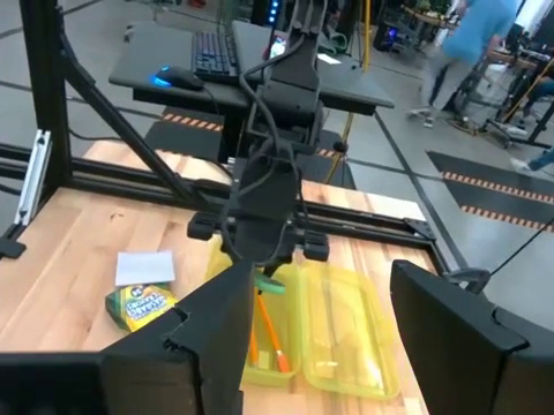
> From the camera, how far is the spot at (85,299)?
505 mm.
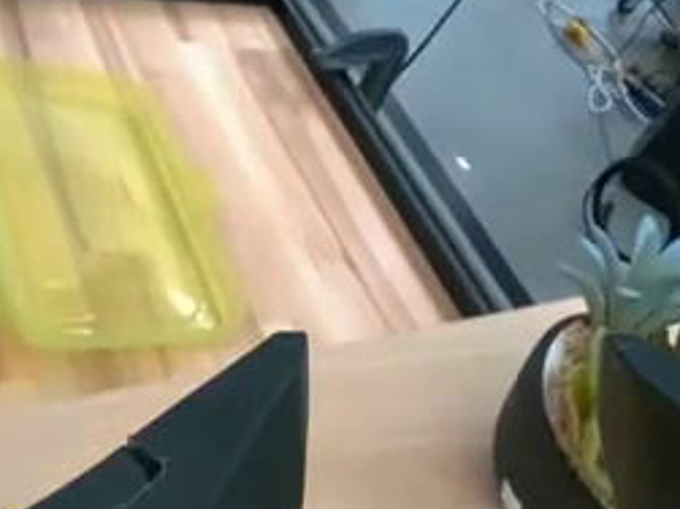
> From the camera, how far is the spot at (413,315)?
610 mm.
